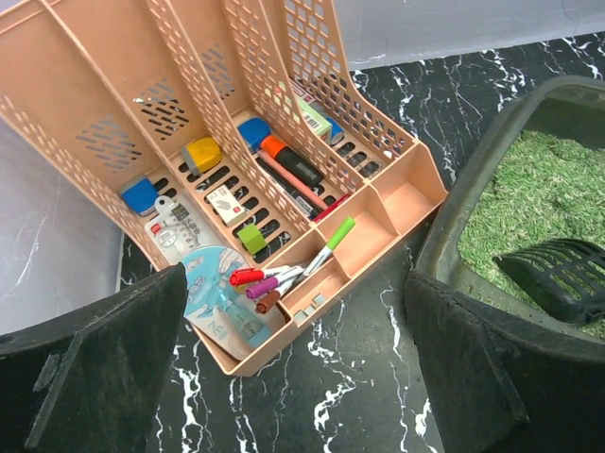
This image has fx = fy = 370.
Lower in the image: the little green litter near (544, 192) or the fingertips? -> The fingertips.
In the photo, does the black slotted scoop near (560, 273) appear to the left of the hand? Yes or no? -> No.
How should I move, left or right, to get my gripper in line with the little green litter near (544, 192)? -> Right.
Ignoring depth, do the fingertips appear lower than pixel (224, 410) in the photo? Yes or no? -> No.
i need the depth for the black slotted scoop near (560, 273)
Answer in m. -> About 0.374 metres.
